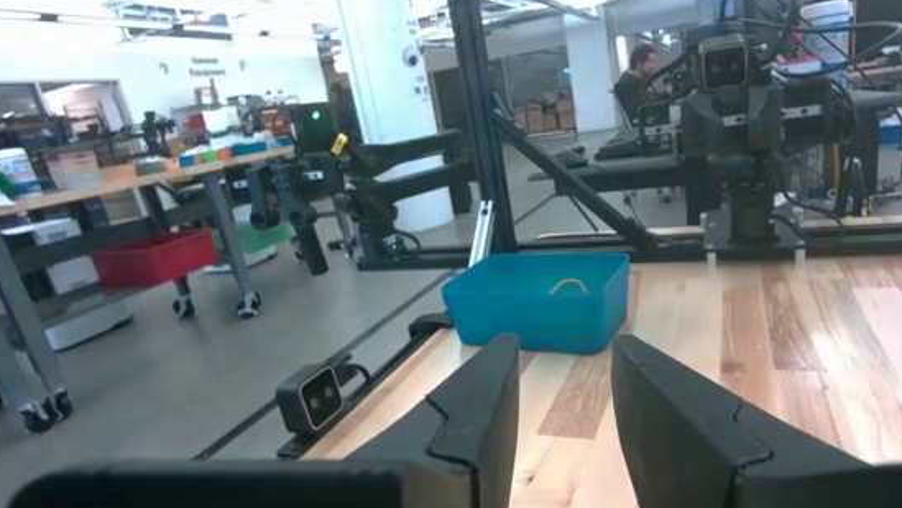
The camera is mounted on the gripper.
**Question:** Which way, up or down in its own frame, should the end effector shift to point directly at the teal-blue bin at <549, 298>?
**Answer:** down

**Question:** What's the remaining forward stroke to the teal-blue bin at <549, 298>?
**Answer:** 37.7 cm

